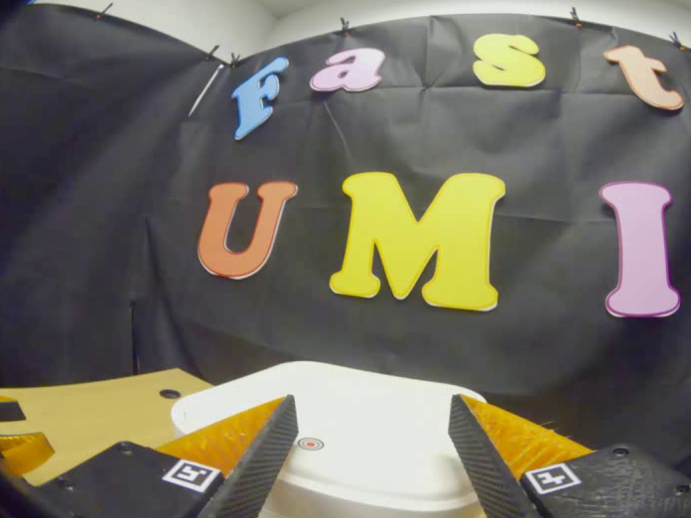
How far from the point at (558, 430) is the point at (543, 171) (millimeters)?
603 millimeters
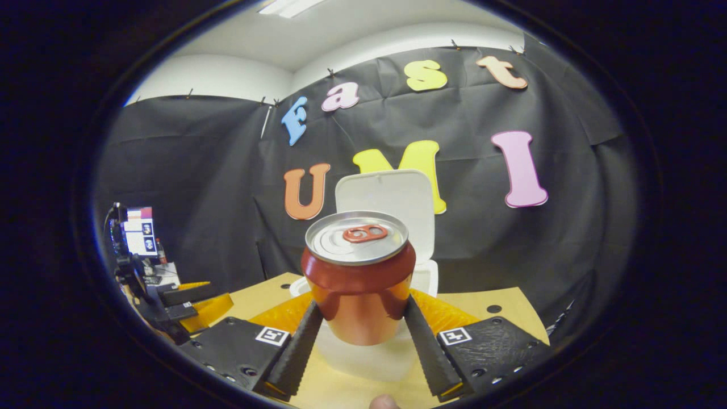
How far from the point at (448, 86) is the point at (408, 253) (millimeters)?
830 millimeters
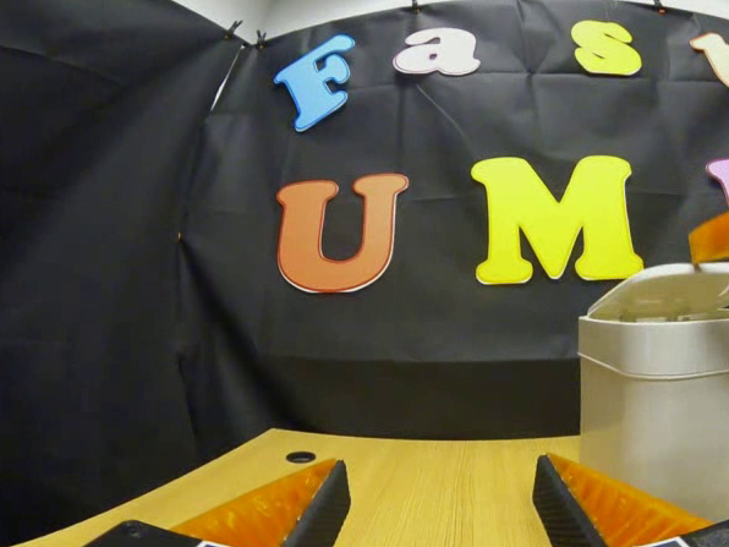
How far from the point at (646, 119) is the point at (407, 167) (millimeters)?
561 millimeters
